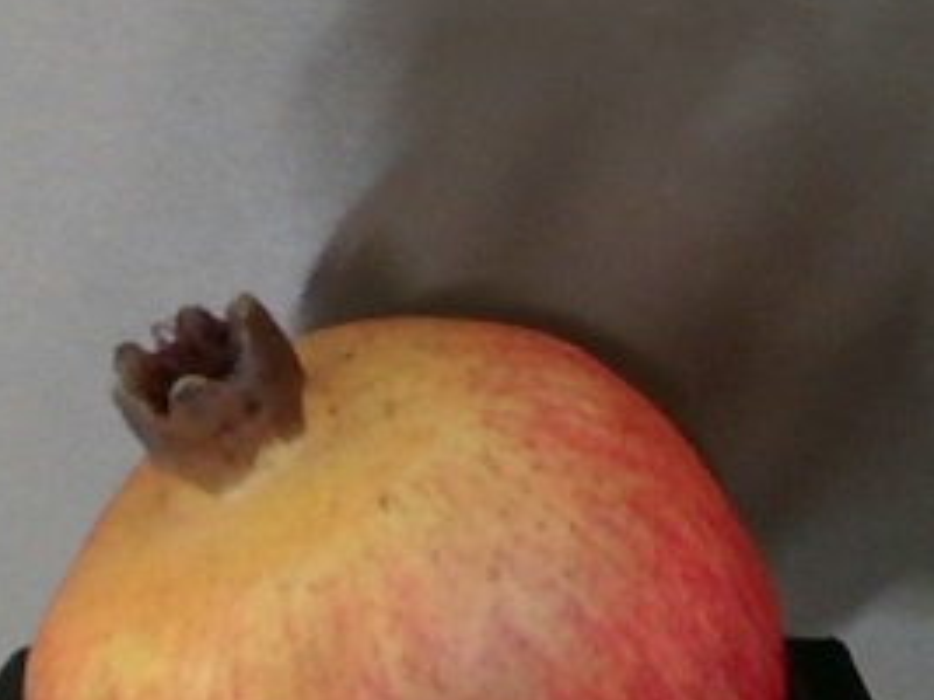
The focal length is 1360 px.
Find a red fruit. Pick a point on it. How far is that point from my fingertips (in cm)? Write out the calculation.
Where the fingertips would meet: at (433, 684), depth ≈ 16.4 cm
Red fruit: at (411, 666), depth ≈ 11.1 cm
Forward = object depth − fingertip depth = 11.1 − 16.4 = -5.3 cm
Right of the fingertips ≈ 0.2 cm
Down from the fingertips ≈ -2.1 cm
Straight-line distance = √(forward² + right² + down²) = √((-5.3)² + 0.2² + (-2.1)²) = 5.7 cm
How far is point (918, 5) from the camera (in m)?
0.131
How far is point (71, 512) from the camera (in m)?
0.193
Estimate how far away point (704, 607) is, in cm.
12.3
